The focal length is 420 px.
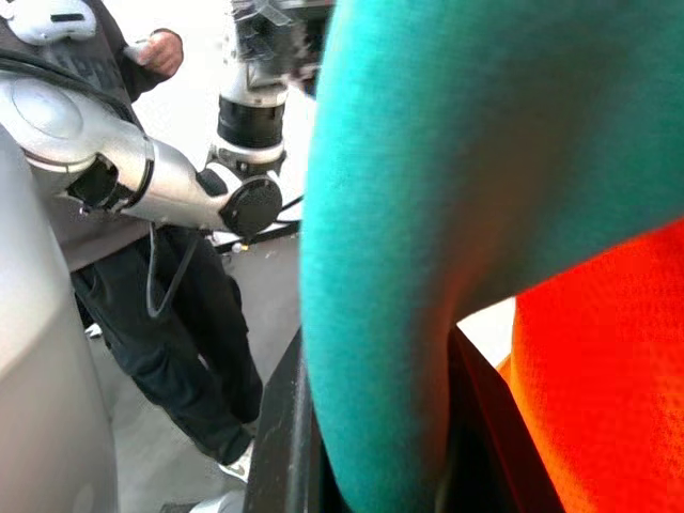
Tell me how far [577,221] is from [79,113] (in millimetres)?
306

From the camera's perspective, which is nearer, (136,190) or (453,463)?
(453,463)

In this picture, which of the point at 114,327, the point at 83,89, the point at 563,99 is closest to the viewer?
the point at 563,99

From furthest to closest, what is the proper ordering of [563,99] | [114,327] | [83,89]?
[114,327], [83,89], [563,99]

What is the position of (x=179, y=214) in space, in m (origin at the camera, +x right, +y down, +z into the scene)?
(-0.130, -0.034, 0.347)

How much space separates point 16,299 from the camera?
0.602 feet

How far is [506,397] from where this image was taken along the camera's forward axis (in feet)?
0.222

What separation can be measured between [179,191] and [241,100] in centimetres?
8.7

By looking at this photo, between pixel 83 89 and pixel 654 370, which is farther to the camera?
pixel 83 89

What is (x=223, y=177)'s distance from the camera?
0.356 meters

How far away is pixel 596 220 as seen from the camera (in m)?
0.062

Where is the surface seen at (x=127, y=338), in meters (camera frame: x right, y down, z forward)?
(-0.428, 0.169, 0.860)

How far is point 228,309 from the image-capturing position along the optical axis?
0.958 metres

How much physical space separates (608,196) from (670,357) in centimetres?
5.0

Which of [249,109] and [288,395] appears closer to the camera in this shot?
[288,395]

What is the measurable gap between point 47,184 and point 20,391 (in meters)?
0.147

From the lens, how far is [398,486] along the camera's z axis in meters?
0.057

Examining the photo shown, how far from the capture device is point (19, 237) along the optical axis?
192 millimetres

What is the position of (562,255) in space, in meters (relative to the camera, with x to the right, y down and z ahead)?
(0.036, 0.000, 0.066)

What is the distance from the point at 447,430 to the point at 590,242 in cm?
3.6

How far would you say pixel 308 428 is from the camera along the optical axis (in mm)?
61

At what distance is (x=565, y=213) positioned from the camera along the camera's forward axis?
6.1 centimetres

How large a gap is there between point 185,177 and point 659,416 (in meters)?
0.328
